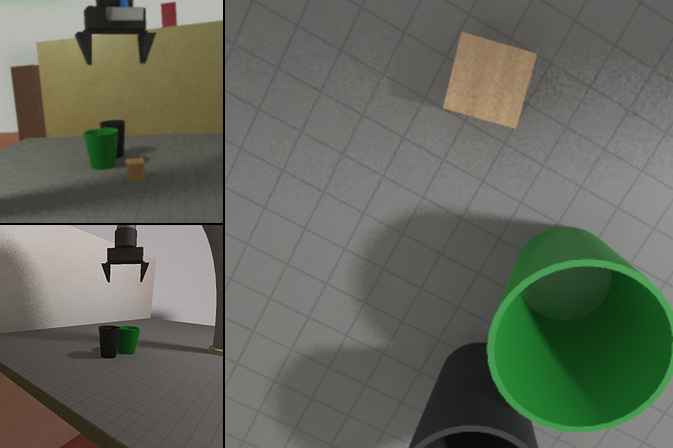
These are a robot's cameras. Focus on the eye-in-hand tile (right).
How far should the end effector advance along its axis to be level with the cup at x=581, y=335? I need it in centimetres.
About 21.4 cm along the axis.

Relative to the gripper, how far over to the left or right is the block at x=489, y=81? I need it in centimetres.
Estimate: 1.9 cm left.

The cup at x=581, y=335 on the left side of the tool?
no

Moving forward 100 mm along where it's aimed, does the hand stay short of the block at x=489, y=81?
yes

